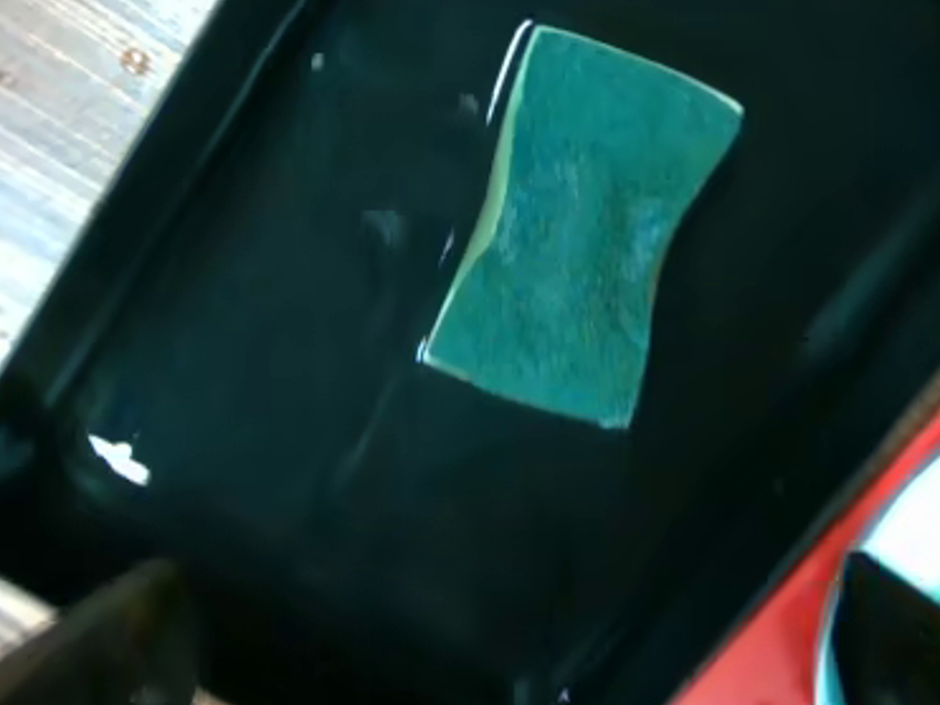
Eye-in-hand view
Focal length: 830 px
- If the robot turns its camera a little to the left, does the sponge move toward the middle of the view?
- No
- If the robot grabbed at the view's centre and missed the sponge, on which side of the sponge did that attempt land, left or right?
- Left
